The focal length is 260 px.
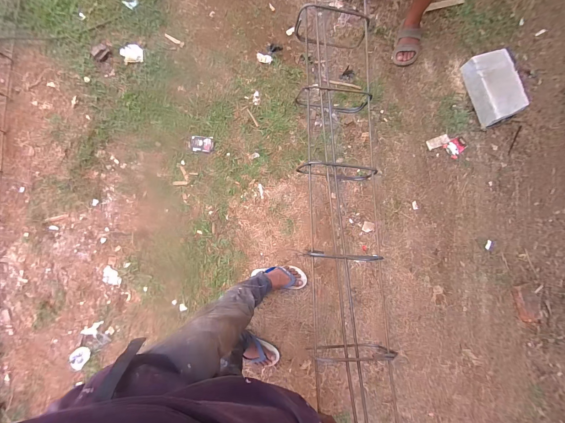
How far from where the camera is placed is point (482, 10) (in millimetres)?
1534

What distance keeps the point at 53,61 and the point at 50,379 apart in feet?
5.319

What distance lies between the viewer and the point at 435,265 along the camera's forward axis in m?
1.254

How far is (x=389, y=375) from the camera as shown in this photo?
1151 mm

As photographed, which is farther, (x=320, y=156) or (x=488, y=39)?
(x=488, y=39)

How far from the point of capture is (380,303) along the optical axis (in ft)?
4.020

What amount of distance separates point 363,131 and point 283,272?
32.33 inches

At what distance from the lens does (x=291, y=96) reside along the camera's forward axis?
4.539ft

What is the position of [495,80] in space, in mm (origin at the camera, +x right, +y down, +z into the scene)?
(1065, -653, 1323)

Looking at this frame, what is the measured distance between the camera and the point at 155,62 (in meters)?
1.443

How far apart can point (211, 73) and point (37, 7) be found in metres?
1.084

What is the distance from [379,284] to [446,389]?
51.0 cm

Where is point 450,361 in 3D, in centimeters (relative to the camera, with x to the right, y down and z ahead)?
(74.0, 66.3, 116.2)

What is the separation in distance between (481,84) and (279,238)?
1315mm

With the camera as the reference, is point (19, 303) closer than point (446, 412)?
No

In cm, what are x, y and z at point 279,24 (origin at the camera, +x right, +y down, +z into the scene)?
(-1.5, -101.8, 143.8)

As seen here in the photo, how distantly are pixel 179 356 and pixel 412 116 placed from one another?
146.7 centimetres

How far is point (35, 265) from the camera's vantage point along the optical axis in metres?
1.272

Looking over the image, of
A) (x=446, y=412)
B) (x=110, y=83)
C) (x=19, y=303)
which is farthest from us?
(x=110, y=83)

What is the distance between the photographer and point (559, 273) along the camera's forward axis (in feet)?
4.138

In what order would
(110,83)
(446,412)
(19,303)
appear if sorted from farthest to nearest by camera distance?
(110,83)
(19,303)
(446,412)

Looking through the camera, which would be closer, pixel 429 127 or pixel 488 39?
pixel 429 127

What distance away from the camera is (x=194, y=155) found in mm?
1358
